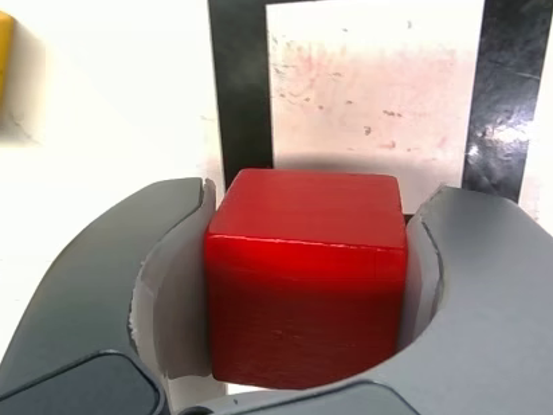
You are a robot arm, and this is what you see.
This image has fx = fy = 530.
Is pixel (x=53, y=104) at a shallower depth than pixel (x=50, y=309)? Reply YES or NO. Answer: NO.
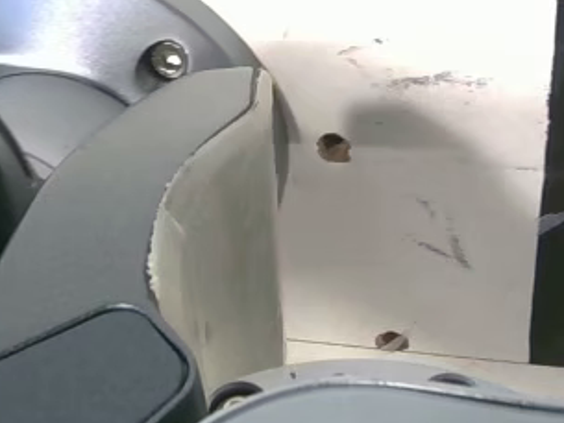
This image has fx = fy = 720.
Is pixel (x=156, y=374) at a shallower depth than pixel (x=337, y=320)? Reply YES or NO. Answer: YES.
